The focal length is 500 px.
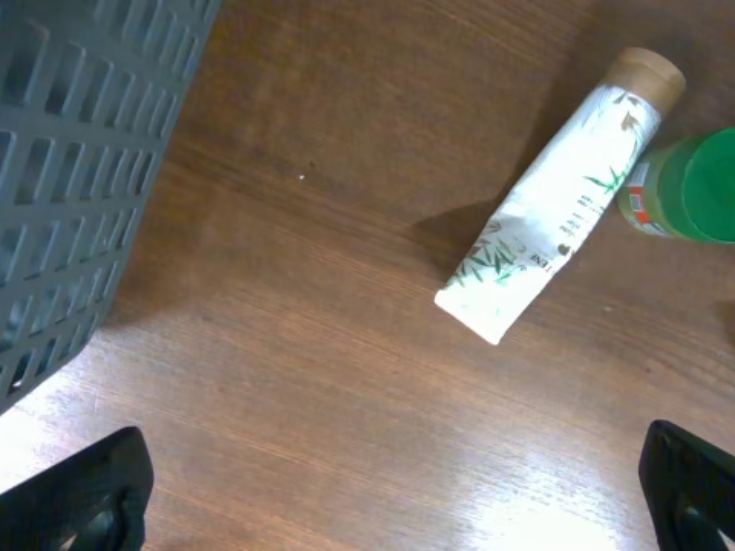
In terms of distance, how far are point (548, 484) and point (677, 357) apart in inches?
5.58

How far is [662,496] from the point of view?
8.5 centimetres

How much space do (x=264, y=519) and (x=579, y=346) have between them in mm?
281

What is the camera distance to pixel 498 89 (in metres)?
0.343

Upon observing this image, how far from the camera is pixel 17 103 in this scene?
0.175m

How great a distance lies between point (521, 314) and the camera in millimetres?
366

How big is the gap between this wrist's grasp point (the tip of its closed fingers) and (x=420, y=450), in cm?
31.0

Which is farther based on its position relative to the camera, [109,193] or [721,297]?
[721,297]

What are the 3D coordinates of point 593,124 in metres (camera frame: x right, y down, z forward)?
(0.145, -0.097, 0.309)

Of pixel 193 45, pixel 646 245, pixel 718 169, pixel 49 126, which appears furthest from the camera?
pixel 646 245

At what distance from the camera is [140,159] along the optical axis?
0.309m

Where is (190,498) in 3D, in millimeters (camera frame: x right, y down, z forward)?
(-138, 174, 396)

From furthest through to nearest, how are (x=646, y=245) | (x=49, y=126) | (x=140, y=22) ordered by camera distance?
(x=646, y=245), (x=140, y=22), (x=49, y=126)

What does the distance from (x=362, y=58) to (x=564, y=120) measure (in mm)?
149

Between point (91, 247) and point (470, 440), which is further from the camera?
point (470, 440)

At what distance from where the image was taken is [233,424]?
15.19 inches

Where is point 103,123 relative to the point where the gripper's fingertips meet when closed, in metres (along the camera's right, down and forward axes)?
(-0.129, -0.105, 0.145)

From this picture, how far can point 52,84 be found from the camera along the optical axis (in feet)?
0.621

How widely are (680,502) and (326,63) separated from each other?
1.093 feet

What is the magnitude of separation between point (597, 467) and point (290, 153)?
33.8cm

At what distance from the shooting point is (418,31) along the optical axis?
339mm

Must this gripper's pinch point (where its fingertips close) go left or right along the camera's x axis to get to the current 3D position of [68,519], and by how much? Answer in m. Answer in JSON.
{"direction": "left", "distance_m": 0.049}

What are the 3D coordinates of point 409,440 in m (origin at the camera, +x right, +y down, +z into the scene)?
(0.033, 0.128, 0.384)

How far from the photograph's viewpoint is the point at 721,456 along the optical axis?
0.077 meters

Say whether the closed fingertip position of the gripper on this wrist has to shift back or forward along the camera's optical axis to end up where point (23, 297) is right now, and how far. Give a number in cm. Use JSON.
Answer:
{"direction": "forward", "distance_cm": 13.9}

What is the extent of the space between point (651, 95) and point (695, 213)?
8.1 cm

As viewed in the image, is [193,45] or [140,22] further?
[193,45]
